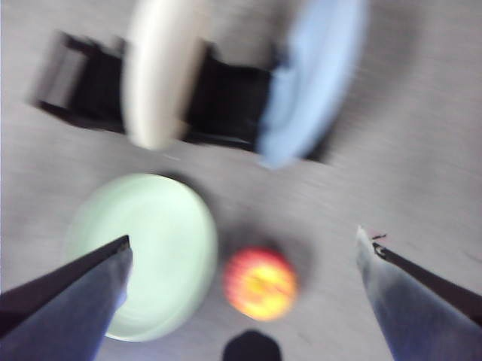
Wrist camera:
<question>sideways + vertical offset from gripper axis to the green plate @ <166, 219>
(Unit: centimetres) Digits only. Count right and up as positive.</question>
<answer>[-10, -14]</answer>
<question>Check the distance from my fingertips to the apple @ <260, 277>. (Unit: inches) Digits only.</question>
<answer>8</answer>
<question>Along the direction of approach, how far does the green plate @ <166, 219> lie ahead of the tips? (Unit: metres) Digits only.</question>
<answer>0.28</answer>
